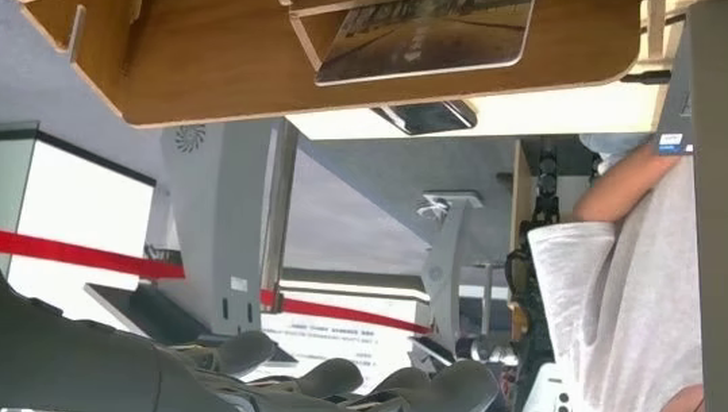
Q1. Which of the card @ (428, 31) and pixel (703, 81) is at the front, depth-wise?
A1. the card @ (428, 31)

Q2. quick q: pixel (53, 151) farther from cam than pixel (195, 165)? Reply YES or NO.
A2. YES

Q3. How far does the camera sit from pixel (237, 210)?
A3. 139.1cm

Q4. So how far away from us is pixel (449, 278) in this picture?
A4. 354.5cm

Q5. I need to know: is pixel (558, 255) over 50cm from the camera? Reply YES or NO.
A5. YES

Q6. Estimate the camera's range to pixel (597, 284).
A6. 87.0cm

